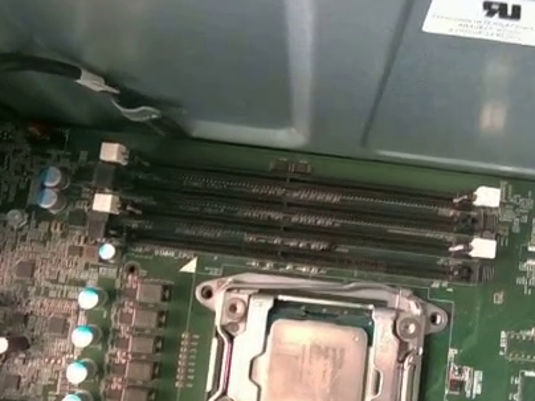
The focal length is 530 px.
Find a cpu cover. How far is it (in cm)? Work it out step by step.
Location: (404, 385)
Edges: (210, 364), (419, 387)
Span in pixels = √((419 - 210)² + (387 - 364)²) = 210 px
Real span ≈ 8.4 cm
Depth = focal length · real span / span in pixels = 530 · 8.4 / 210 = 21.2 cm
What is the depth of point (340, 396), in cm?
20.4
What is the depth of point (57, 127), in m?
0.219
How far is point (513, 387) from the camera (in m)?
0.215
